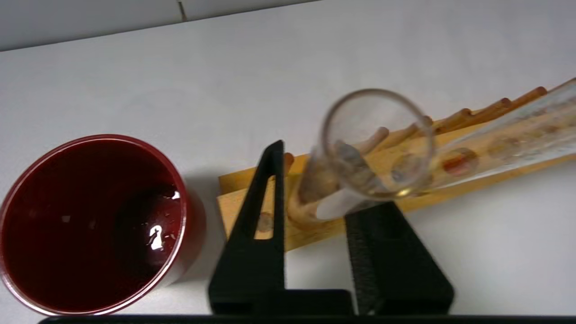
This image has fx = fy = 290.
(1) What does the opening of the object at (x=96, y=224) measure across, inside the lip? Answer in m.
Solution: Approximately 0.074 meters
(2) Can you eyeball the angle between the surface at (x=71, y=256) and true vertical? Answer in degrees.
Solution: Approximately 6 deg
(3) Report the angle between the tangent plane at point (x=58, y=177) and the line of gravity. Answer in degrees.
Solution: Approximately 10 deg
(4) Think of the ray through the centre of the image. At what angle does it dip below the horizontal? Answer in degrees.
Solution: Approximately 73 deg
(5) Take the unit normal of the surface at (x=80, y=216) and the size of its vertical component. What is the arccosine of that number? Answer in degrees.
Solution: Approximately 86 deg
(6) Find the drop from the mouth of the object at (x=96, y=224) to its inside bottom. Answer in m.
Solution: Approximately 0.088 meters
